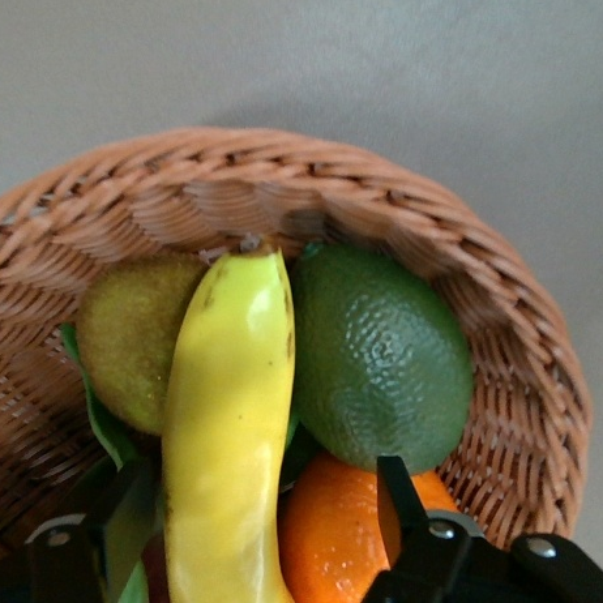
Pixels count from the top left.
Question: Would a person facing the camera see the olive-green fruit at [132, 343] to the left of the yellow banana at [230, 433]?
Answer: no

Question: Slicing the image top to bottom at a point between the yellow banana at [230, 433] and the olive-green fruit at [132, 343], would the olive-green fruit at [132, 343] be in the left or right half?
Answer: left

